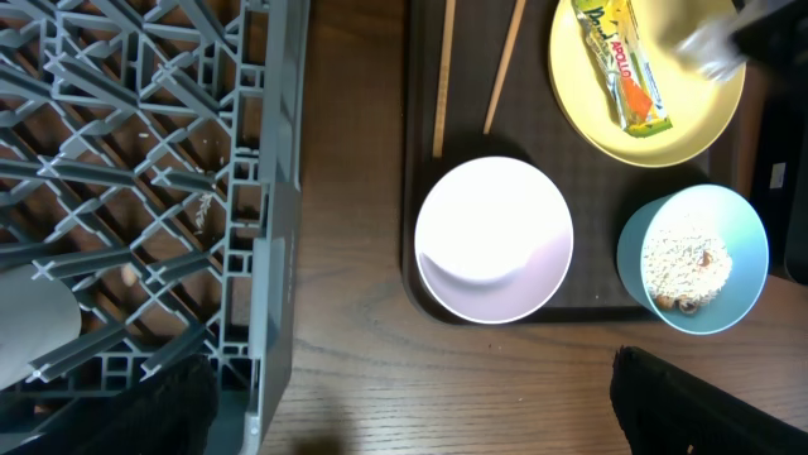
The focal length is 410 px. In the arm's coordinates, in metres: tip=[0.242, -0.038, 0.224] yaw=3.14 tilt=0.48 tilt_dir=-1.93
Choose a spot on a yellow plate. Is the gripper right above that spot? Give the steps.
Yellow plate: pixel (700, 100)
Spot straight below the gripper: (351, 269)
Error right in the picture ≈ 0.306 m
Error up in the picture ≈ 0.148 m
Picture right, in the arm's axes = (cos(yaw), sin(yaw)) = (cos(3.14), sin(3.14)) = (-1.000, 0.002)
Picture up, in the arm's axes = (-sin(yaw), cos(yaw)) = (-0.002, -1.000)
Move = error right × picture right + error up × picture up = 0.306 × (-1.000, 0.002) + 0.148 × (-0.002, -1.000) = (-0.306, -0.147) m
Target = tip + move = (0.242, -0.038) + (-0.306, -0.147) = (-0.064, -0.185) m
Distance to move = √((-0.306)² + (-0.147)²) = 0.339 m
Lined up (within 0.02 m)? 0.339 ≥ 0.02, so no
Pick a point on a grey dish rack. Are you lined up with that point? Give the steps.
Grey dish rack: pixel (71, 75)
Spot straight below the gripper: (351, 269)
Error right in the picture ≈ -0.151 m
Error up in the picture ≈ 0.112 m
Picture right, in the arm's axes = (cos(yaw), sin(yaw)) = (cos(3.14), sin(3.14)) = (-1.000, 0.002)
Picture up, in the arm's axes = (-sin(yaw), cos(yaw)) = (-0.002, -1.000)
Move = error right × picture right + error up × picture up = -0.151 × (-1.000, 0.002) + 0.112 × (-0.002, -1.000) = (0.151, -0.112) m
Target = tip + move = (0.242, -0.038) + (0.151, -0.112) = (0.393, -0.150) m
Distance to move = √(0.151² + (-0.112)²) = 0.188 m
Lined up (within 0.02 m)? 0.188 ≥ 0.02, so no
